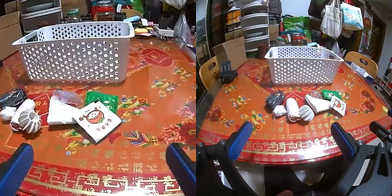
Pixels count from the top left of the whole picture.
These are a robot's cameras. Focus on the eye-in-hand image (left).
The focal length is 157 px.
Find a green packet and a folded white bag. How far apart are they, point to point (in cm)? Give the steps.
Green packet: at (101, 101), depth ≈ 31.7 cm
Folded white bag: at (61, 113), depth ≈ 27.5 cm
Difference across the image ≈ 7.7 cm
Depth difference = 31.7 − 27.5 = 4.2 cm
Straight-line distance = √(difference across the image² + depth difference²) = √(7.7² + 4.2²) = 8.8 cm
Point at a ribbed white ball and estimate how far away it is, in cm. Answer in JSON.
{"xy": [30, 120], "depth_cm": 24.6}
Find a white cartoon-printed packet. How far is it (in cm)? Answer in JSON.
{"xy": [98, 121], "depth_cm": 26.6}
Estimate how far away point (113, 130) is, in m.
0.275
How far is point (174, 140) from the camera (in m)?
0.244
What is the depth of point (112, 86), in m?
0.383
